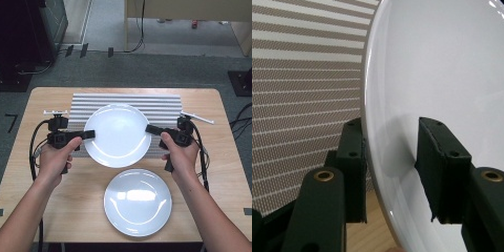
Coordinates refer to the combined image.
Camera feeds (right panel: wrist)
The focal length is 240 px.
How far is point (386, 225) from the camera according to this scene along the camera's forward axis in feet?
0.76

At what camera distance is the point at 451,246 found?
4.31 inches

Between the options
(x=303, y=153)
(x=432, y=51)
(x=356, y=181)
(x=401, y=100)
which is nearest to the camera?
(x=356, y=181)

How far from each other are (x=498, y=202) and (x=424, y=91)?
0.10m

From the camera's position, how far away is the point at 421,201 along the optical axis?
0.10 metres

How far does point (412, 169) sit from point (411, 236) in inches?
1.12

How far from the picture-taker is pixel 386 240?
22.7cm

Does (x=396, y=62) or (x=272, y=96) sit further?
(x=272, y=96)

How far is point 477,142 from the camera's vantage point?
17.5cm

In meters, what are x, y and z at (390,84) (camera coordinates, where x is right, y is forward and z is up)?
(0.006, 0.118, 0.020)

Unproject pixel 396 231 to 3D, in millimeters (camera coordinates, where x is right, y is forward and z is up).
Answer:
(7, 87, -38)

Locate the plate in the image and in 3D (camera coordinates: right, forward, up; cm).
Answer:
(468, 75), at (6.8, 18.1, 3.8)

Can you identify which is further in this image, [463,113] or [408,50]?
[463,113]

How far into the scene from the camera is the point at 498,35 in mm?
201

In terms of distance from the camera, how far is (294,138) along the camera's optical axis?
0.21 metres

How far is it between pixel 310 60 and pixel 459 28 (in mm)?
157

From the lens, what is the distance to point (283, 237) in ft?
0.20

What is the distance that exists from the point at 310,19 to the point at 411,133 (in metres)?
0.23
